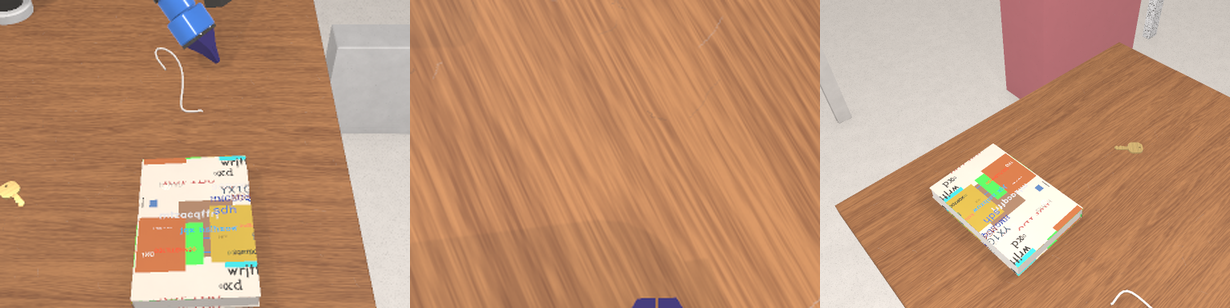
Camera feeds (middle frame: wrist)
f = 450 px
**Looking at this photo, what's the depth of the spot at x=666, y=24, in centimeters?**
12.8 centimeters

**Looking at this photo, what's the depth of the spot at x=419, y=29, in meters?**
0.120 meters

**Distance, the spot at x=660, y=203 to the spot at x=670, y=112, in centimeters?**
2.5 centimeters

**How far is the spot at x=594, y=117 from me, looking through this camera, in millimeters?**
116 millimeters

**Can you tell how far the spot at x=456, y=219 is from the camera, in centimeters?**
10.4 centimeters

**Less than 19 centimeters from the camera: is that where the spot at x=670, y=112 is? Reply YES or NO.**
YES

